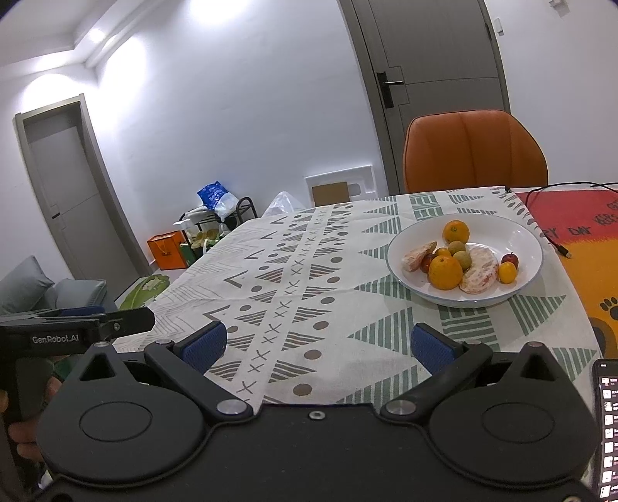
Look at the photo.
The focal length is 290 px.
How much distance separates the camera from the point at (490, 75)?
1.23m
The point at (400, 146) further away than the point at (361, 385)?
yes
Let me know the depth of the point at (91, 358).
0.06m
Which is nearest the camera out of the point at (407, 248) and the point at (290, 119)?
the point at (407, 248)
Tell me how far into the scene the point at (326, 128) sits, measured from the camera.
1.70m
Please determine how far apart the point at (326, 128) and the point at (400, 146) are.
0.47m
